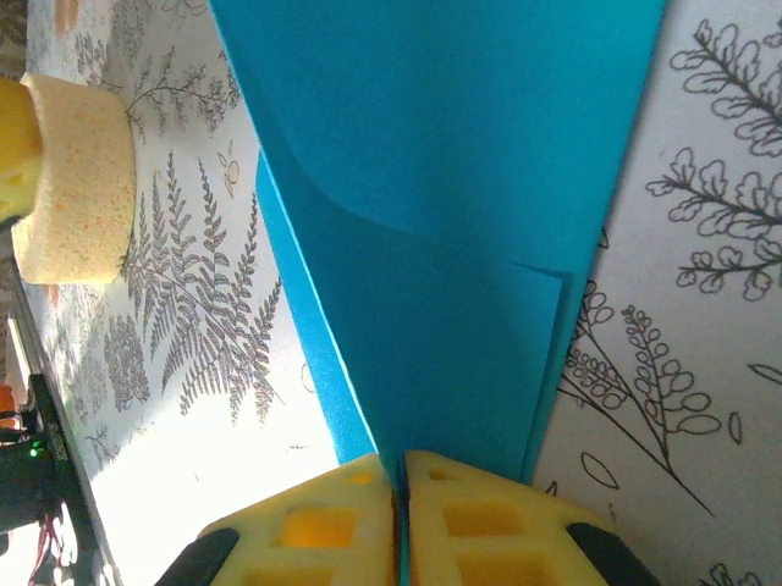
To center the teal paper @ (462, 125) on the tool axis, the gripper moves 1.1 cm right and 6.3 cm up.
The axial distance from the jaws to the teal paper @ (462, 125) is 1.8 cm.
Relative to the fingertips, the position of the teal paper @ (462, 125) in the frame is higher.
